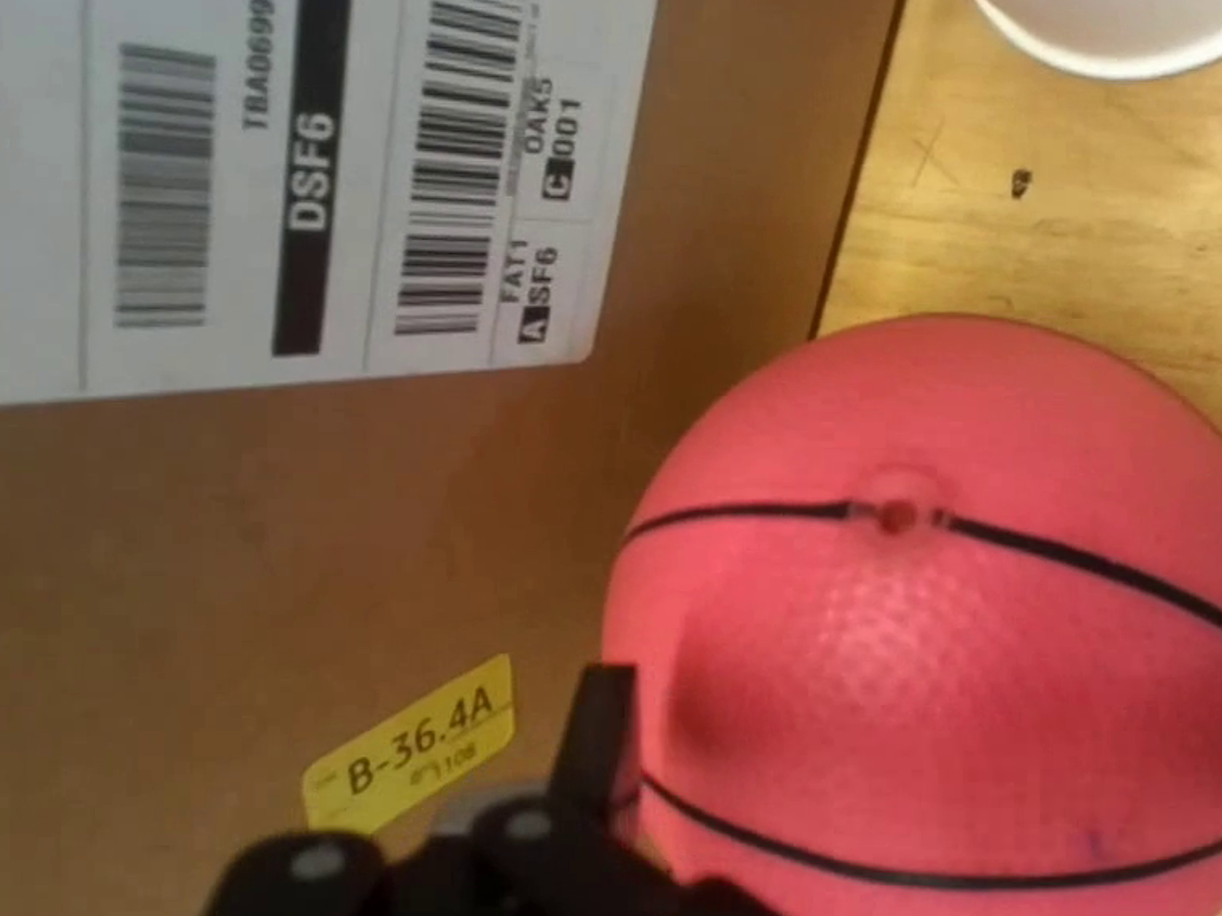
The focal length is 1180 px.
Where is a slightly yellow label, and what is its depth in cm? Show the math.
Pixel: (404, 760)
Edges: (306, 819), (513, 697)
Size in the image = sqrt((513 - 306)**2 + (819 - 697)**2) = 240 px
True size ~ 4.7 cm
Depth = focal length * true size / size in the image = 1180 * 4.7 / 240 = 23.1 cm
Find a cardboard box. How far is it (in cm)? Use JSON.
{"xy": [68, 612], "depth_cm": 15.9}
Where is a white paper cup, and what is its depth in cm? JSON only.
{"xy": [1106, 16], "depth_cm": 20.8}
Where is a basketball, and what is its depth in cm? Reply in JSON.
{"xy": [957, 615], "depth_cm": 15.1}
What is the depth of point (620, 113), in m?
0.20
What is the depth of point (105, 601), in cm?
16.3
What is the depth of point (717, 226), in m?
0.23
